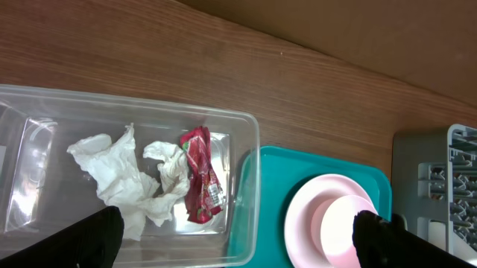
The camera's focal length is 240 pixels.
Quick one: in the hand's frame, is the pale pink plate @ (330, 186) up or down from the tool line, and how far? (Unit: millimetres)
Down 199 millimetres
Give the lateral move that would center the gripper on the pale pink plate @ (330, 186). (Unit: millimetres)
Right 162 millimetres
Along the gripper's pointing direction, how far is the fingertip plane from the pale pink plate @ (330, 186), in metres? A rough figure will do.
0.27 metres
